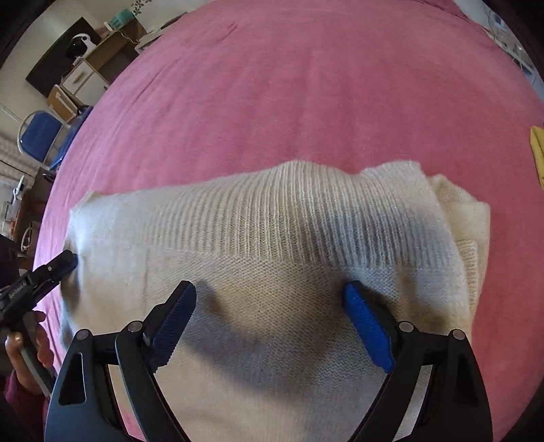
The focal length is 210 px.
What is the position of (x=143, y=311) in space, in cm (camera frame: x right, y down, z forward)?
(-9.5, 6.6, 12.8)

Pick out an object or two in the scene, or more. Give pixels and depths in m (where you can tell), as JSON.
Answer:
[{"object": "desk", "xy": [101, 57]}, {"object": "sweater", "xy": [272, 238], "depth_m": 0.114}, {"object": "blue chair", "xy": [40, 135]}]

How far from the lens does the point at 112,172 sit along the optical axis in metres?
0.24

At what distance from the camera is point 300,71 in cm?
19.2

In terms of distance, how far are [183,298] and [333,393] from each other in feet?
0.33

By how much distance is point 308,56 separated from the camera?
200mm

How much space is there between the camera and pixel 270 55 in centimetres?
22.0

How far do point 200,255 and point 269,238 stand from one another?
0.149 feet

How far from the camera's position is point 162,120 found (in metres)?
0.23

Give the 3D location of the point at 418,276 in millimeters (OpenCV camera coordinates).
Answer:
(83, 29, 90)

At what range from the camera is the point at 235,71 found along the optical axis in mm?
225

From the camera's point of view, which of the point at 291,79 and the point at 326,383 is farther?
the point at 291,79

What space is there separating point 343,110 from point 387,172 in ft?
0.26

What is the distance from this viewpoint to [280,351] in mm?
99

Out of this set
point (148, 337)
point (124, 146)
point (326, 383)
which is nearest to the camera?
point (148, 337)

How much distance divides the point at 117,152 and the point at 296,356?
13.92 inches

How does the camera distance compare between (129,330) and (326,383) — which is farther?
(326,383)

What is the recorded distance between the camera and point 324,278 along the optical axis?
0.10 m
